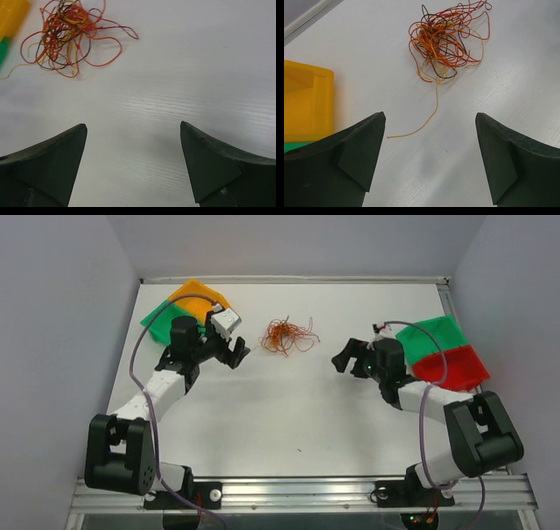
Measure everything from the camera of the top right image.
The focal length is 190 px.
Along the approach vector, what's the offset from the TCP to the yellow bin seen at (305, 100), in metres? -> Estimated 0.120 metres.
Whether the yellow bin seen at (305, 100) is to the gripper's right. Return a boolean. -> False
